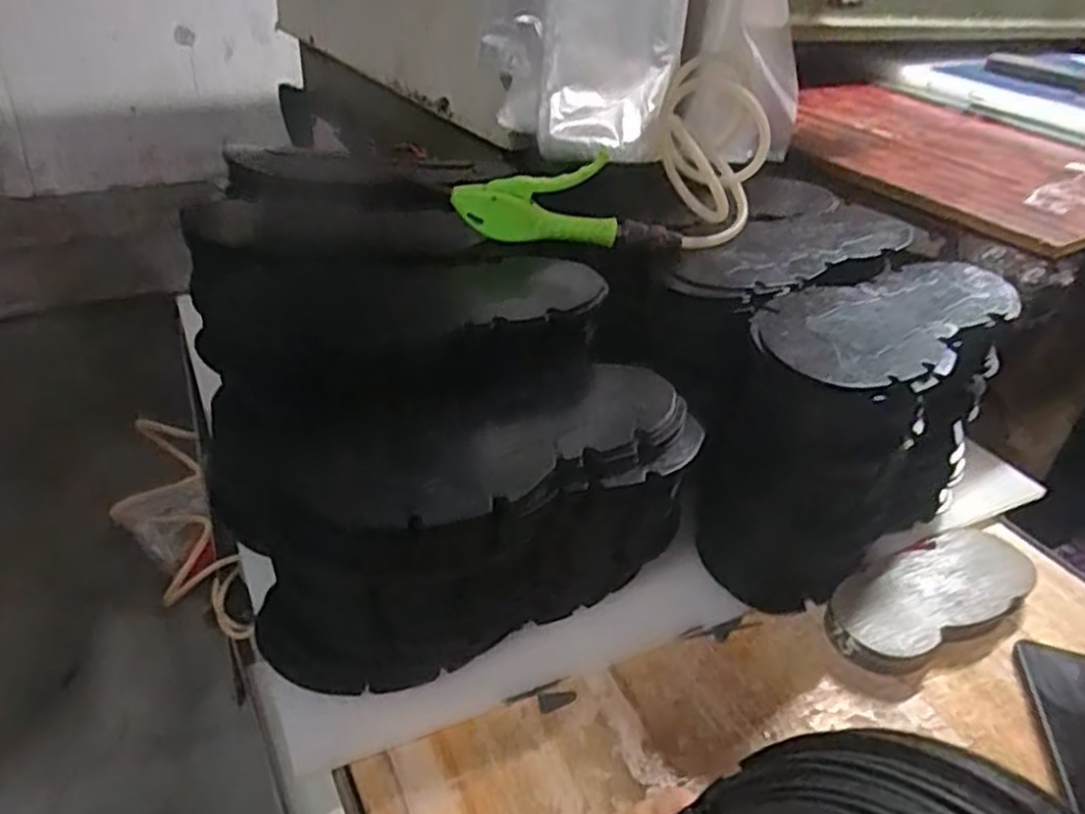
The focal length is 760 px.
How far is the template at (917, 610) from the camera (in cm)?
58.0
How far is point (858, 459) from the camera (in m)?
0.529
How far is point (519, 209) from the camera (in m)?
0.575
